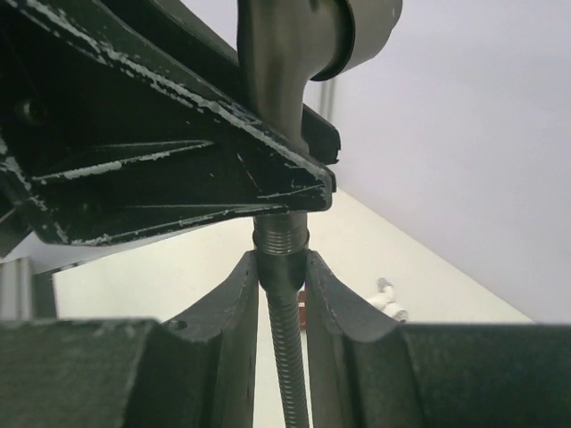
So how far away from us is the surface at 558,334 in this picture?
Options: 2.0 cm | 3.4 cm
3.4 cm

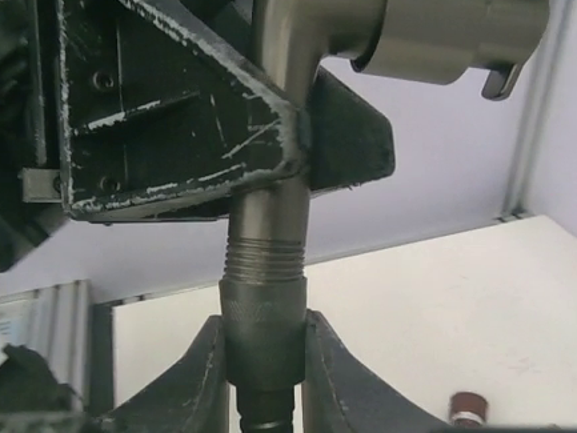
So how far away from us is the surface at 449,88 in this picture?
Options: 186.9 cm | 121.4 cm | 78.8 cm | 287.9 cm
78.8 cm

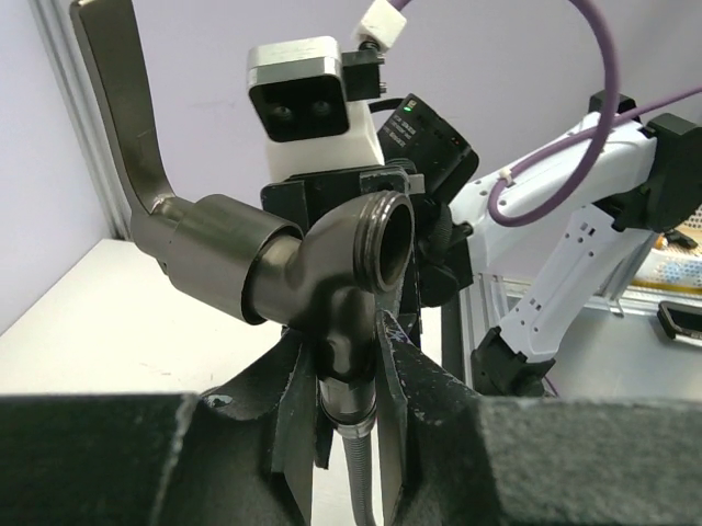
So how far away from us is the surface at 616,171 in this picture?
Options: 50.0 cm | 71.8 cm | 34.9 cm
34.9 cm

